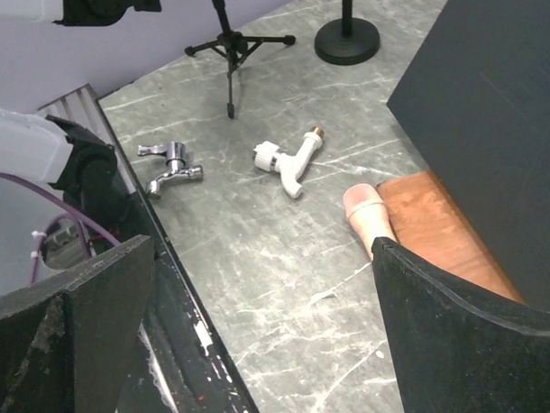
Right or left — which way should the gripper go to back away from the wooden board located at (435, 232)? left
Looking at this photo, which direction (right or left) should the gripper shift to avoid the peach microphone located at (362, 201)? left
